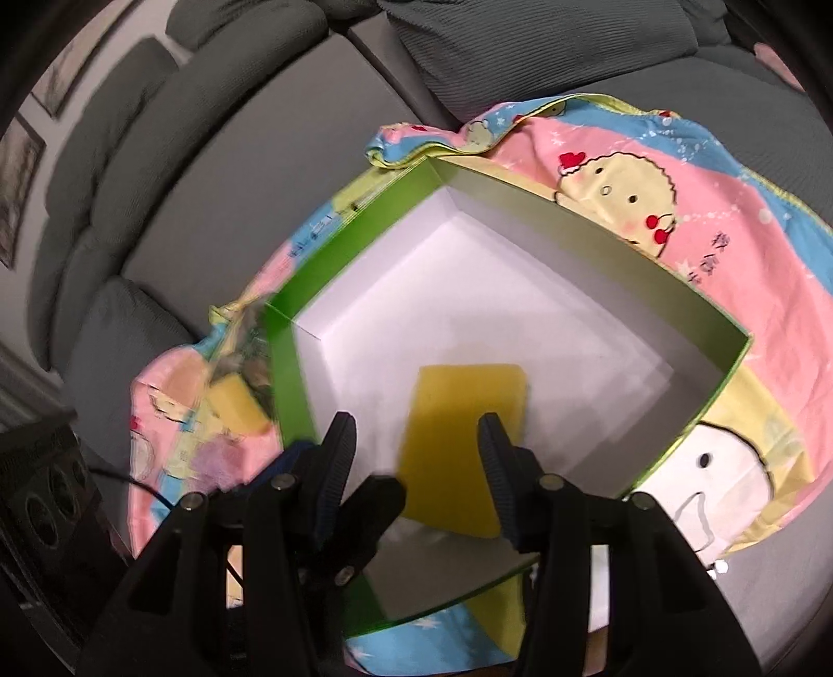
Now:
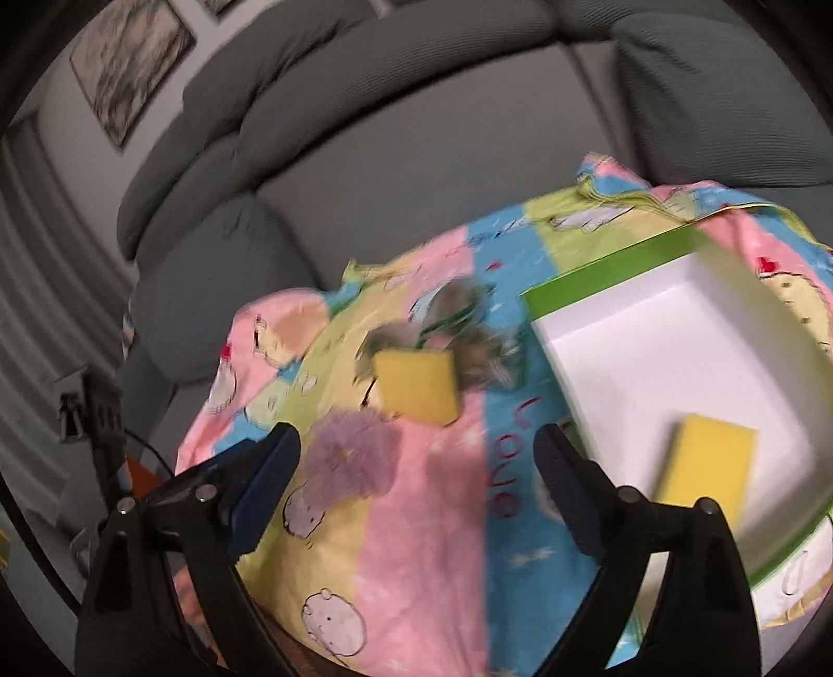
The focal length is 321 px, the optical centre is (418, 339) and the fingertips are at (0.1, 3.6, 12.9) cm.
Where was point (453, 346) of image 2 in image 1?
[241, 365]
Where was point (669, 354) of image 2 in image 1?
[432, 300]
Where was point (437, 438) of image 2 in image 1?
[263, 446]
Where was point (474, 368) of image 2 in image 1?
[263, 378]
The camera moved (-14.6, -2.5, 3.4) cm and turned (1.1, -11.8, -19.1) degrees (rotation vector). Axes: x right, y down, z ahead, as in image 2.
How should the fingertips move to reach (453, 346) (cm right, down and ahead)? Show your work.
Same point in image 1: (241, 365)
Lens distortion: too large to triangulate
Depth by eye ~ 29.8 cm
Right of the camera = (x - centre x) * depth / focal length = (453 - 418) * 29.8 / 321 = 3.2 cm
Down from the camera = (y - centre y) * depth / focal length = (346 - 339) * 29.8 / 321 = 0.6 cm
Offset = (right, down, depth) - fingertips = (3.2, 0.6, 29.8) - (0.1, 3.6, 12.9) = (3.1, -3.0, 16.9) cm
Is that point where the fingertips would close? no
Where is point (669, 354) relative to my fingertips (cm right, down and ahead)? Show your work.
Same point in image 1: (432, 300)
Lens distortion: too large to triangulate
Depth by eye ~ 21.7 cm
Right of the camera ~ 21.9 cm
Down from the camera ~ 1.3 cm
Offset = (right, down, depth) - fingertips = (21.9, 1.3, 21.7) - (0.1, 3.6, 12.9) = (21.8, -2.3, 8.8) cm
Is that point where the fingertips would close? no
